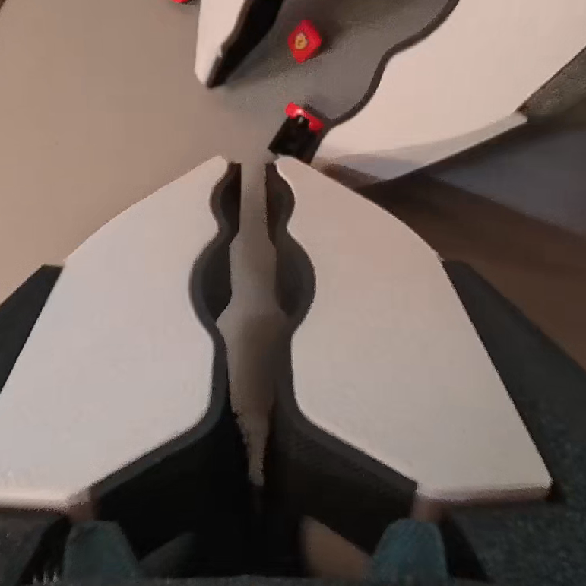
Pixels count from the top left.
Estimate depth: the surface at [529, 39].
Approximately 10.3 cm

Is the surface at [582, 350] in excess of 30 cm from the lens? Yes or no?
No

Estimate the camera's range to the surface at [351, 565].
Approximately 15.3 cm

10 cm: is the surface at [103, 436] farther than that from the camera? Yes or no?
No

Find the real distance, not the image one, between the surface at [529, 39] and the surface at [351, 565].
Approximately 12.0 cm

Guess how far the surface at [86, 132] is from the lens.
Approximately 15.1 cm

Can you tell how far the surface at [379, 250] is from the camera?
Approximately 9.9 cm

